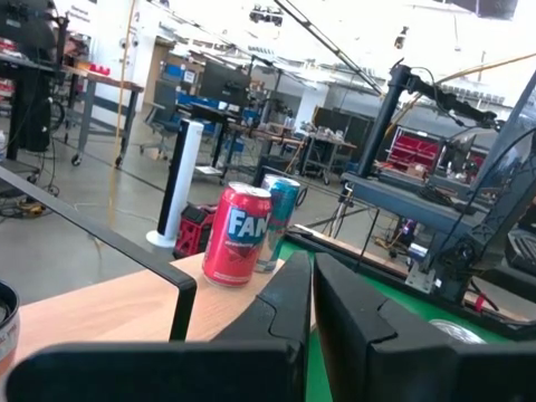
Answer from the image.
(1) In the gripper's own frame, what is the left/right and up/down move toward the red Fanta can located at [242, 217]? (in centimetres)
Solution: The sideways and vertical offset from the gripper's axis to the red Fanta can located at [242, 217] is 5.2 cm to the left and 9.9 cm down.
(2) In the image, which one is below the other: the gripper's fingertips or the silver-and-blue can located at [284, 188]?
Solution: The gripper's fingertips appear below the silver-and-blue can located at [284, 188] in the image.
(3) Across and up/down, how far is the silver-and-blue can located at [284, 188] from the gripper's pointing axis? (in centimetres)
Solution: Shift 0.5 cm to the left and 9.2 cm down.
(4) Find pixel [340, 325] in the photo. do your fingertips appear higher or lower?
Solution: The fingertips are higher in the photo.
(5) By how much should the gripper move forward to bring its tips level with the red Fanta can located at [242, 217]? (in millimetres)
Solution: Something like 285 mm.
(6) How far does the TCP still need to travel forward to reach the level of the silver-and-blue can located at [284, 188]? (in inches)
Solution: Looks like 14.7 in.
